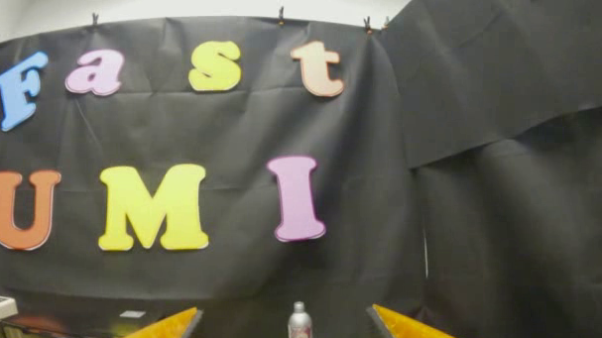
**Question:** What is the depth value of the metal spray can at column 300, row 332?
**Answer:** 0.743 m

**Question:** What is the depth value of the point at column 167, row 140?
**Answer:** 1.011 m

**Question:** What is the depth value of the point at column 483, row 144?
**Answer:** 0.813 m

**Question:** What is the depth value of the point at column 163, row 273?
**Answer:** 0.870 m

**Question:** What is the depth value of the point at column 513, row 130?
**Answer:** 0.699 m

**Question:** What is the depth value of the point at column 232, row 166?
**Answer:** 1.048 m

